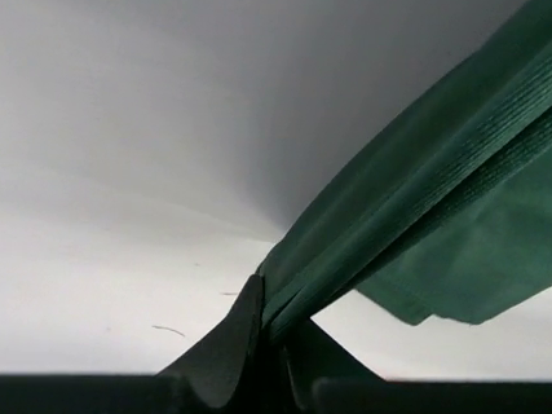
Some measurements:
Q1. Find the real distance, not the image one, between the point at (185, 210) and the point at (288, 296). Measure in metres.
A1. My estimate is 0.130 m.

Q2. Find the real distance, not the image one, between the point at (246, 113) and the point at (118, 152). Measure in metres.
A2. My estimate is 0.058 m.

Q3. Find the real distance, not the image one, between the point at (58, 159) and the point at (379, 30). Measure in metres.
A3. My estimate is 0.142 m.

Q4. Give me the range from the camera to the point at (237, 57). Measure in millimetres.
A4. I'd say 186 mm.

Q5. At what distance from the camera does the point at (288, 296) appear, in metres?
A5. 0.116 m, roughly.

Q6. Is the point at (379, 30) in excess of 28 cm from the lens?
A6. no

